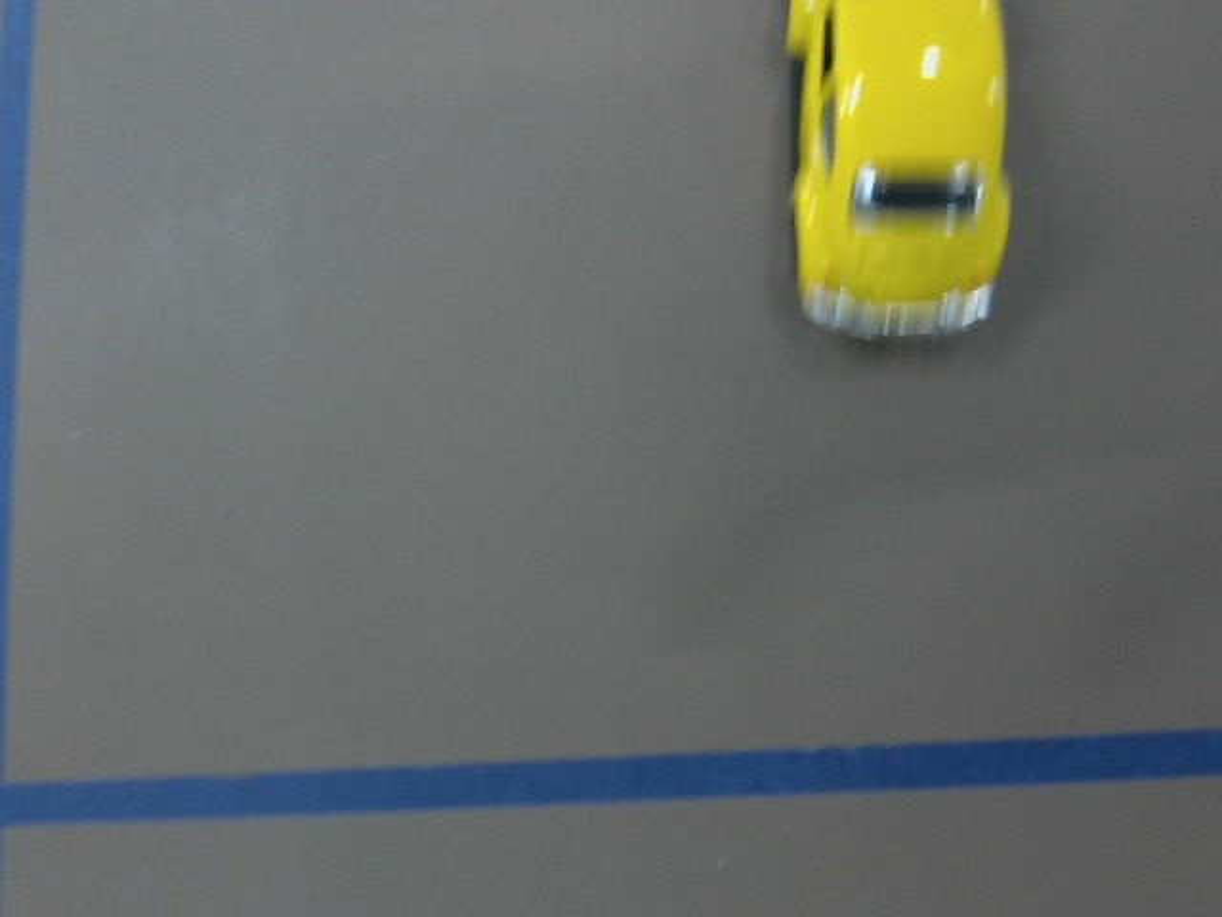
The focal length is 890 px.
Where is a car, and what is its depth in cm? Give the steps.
Location: (902, 186)
Edges: (797, 170), (1003, 164)
Apparent span = sqrt((1003 - 797)^2 + (170 - 164)^2) = 206 px
True span ≈ 4.5 cm
Depth = focal length * true span / apparent span = 890 * 4.5 / 206 = 19.4 cm
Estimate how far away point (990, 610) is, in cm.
20.2
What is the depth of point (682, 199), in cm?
22.2
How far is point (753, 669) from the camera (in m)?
0.204
